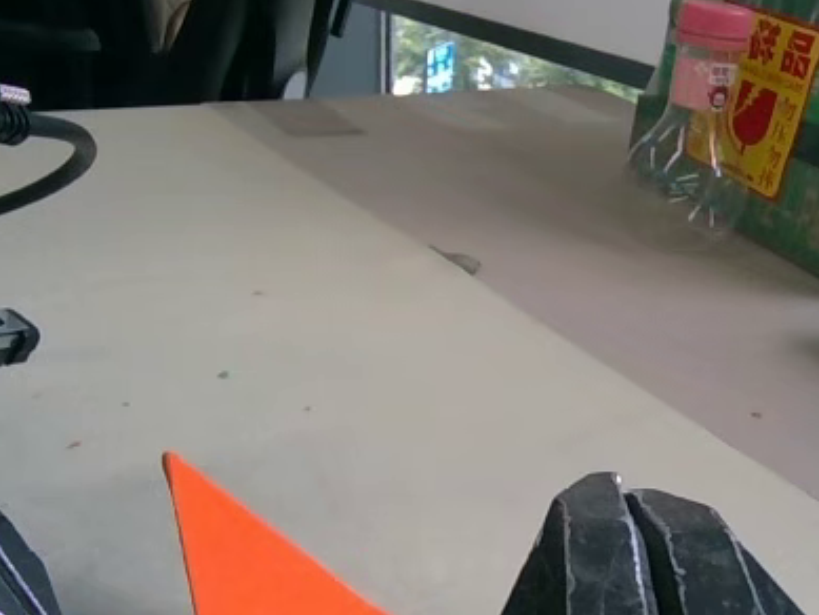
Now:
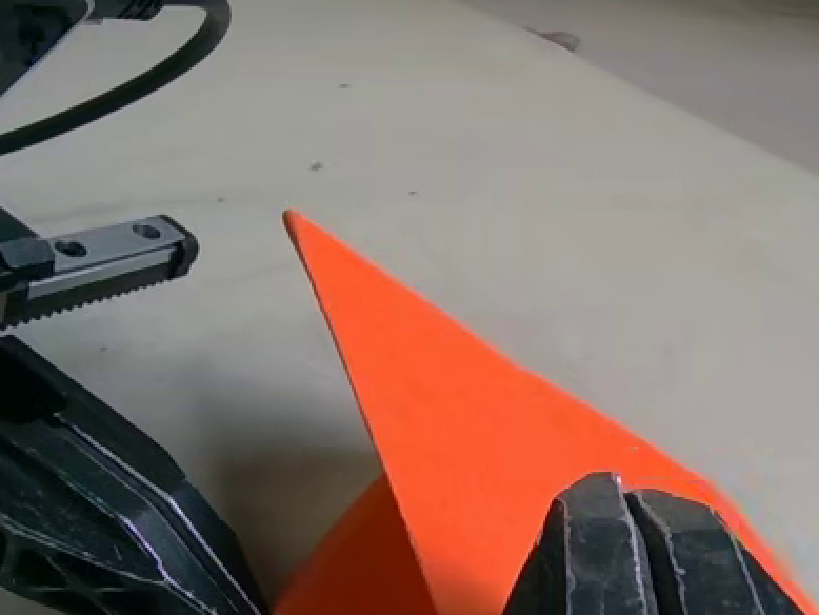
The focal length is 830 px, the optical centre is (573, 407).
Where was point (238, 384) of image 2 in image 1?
[119, 599]
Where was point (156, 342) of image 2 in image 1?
[44, 551]
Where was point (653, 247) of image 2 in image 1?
[522, 476]
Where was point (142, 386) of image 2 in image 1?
hidden
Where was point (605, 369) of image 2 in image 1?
[464, 598]
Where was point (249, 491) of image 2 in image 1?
out of view
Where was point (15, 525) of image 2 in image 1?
out of view
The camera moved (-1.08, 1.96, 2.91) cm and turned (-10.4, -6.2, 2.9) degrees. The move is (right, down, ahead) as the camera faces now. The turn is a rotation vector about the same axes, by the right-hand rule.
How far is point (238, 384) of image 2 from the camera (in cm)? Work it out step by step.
In image 1: (119, 599)
Lens distortion: small
Corrected for the turn = (119, 599) rotated by (10.4, 6.2, -2.9) degrees = (245, 458)
Disparity in y = 458 - 384 = 74 px
Pixels from centre = 458 - 407 = 51 px
Depth = (focal length * move down - pixels from centre * move ahead) / disparity = (830 * 1.96 - 51 * 2.91) / 74 = (1626.8 - 148.41) / 74 = 1478.39 / 74 = 20.0 cm
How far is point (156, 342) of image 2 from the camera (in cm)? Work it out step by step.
In image 1: (44, 551)
Lens distortion: too large to triangulate
Depth ~ 20.6 cm
